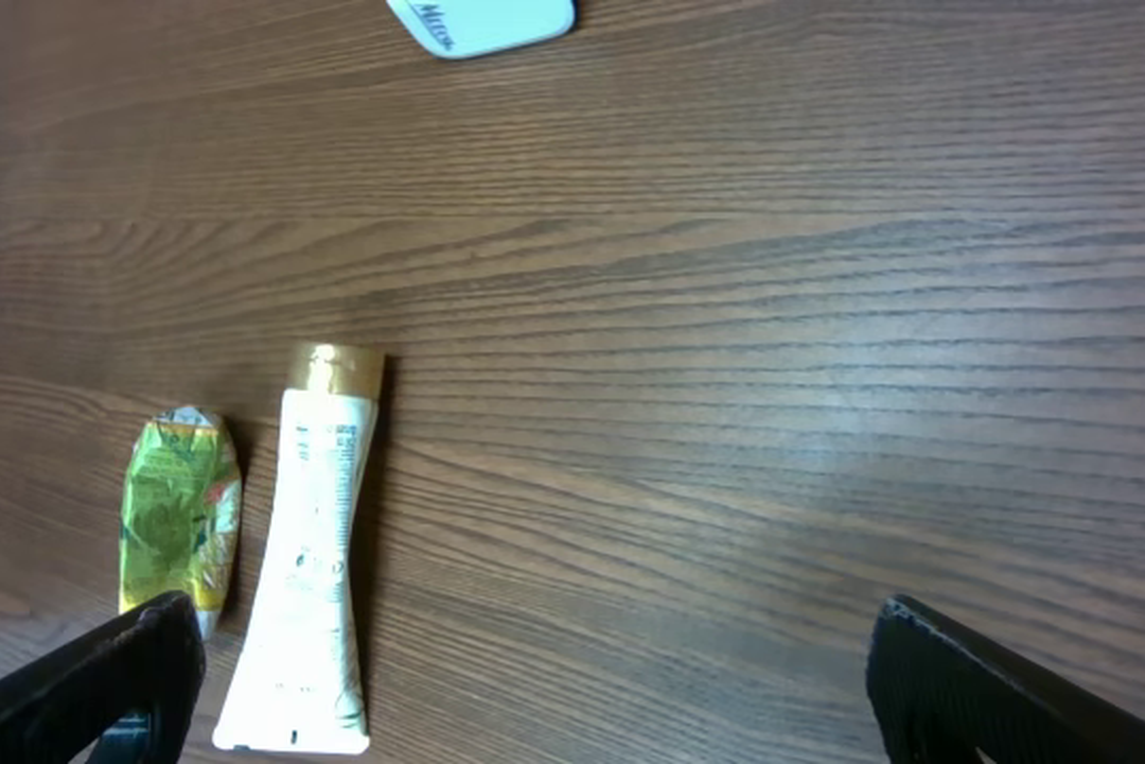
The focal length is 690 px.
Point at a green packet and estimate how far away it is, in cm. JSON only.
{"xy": [183, 480], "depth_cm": 37.6}
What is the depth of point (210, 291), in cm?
44.6
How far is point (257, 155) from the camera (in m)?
0.440
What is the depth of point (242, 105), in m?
0.452
